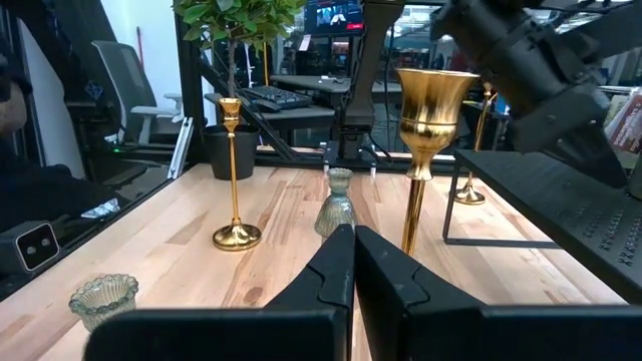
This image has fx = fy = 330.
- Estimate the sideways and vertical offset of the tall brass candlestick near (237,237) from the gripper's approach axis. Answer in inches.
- Left 5.4 in and down 6.9 in
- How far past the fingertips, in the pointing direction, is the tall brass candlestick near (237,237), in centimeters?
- 29.9 cm
